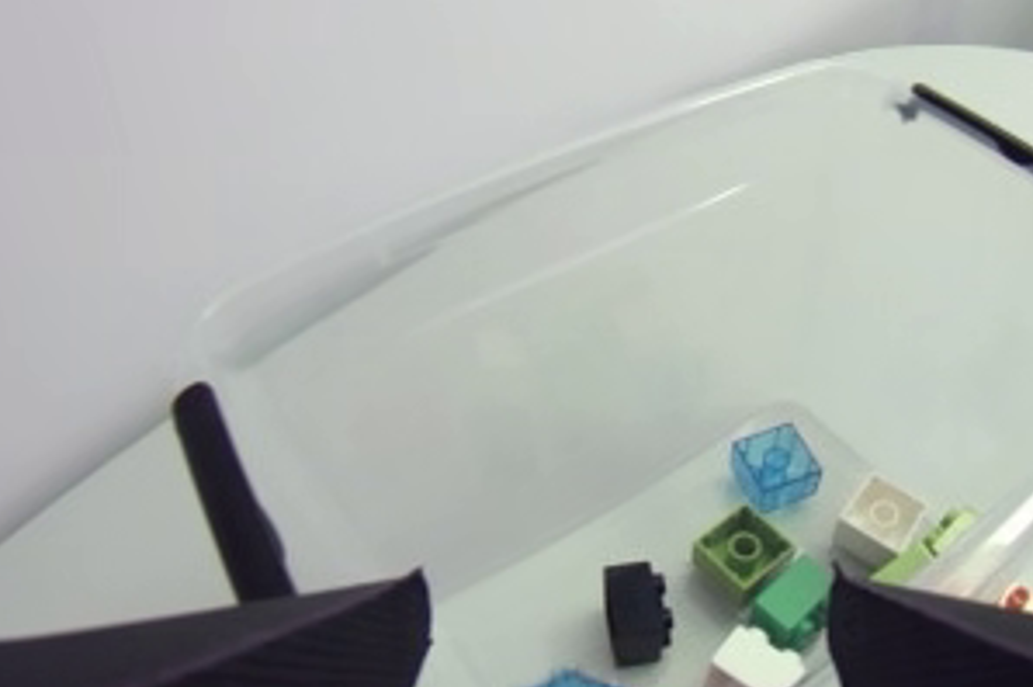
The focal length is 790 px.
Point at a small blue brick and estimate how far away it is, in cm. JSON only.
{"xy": [771, 466], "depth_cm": 34.9}
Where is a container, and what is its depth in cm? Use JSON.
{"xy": [1007, 237], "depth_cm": 27.2}
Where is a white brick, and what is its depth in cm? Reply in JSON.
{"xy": [757, 667], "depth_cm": 27.9}
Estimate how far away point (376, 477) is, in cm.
26.7
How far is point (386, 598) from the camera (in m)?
0.090
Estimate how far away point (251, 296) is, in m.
0.207
